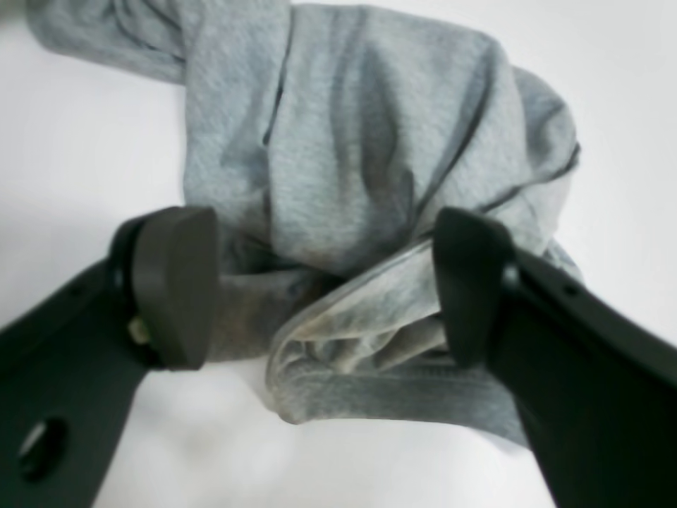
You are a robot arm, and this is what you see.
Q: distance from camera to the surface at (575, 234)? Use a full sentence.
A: Relative to the camera, the surface at (575, 234) sits at a depth of 26 centimeters.
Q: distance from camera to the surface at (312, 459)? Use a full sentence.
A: Relative to the camera, the surface at (312, 459) sits at a depth of 20 centimeters.
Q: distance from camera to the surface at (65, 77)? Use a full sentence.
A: Relative to the camera, the surface at (65, 77) sits at a depth of 24 centimeters.
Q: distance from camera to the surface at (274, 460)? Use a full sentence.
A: Relative to the camera, the surface at (274, 460) sits at a depth of 20 centimeters.
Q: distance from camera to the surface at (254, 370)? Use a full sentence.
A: Relative to the camera, the surface at (254, 370) sits at a depth of 21 centimeters.
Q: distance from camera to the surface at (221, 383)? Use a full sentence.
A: Relative to the camera, the surface at (221, 383) sits at a depth of 20 centimeters.
